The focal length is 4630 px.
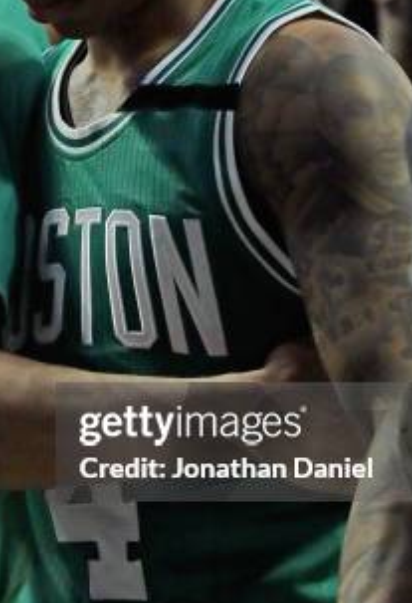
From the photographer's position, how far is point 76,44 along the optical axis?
5.41m

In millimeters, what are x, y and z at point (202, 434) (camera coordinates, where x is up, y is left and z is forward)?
(-137, 4, 4757)

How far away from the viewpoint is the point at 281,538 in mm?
4920

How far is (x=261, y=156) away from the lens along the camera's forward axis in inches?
184

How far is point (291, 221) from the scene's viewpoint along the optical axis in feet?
15.2

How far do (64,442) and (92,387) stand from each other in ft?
0.23

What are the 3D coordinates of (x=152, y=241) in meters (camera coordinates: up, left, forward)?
(0.06, 0.06, 4.85)

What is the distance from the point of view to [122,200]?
4920 millimetres

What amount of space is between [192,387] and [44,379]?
0.17 meters

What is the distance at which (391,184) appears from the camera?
15.1 ft

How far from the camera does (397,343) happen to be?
455cm

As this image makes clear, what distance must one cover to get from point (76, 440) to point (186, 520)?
0.18m

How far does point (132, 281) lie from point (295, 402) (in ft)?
0.94

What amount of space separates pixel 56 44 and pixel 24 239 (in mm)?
522

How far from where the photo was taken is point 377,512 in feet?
14.8

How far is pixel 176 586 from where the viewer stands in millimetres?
4926

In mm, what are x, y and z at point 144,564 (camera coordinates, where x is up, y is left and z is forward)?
(-281, 66, 4961)

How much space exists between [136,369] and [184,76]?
1.03 feet
